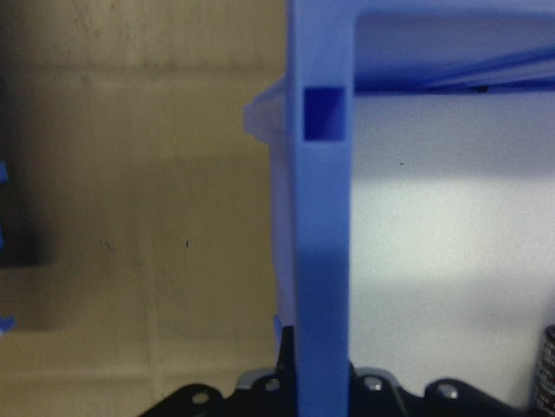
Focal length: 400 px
camera-nearest of the spot at (10,76) and the spot at (148,365): the spot at (10,76)
the spot at (39,95) camera depth: 27.7 cm
depth of the spot at (27,348): 31.7 cm
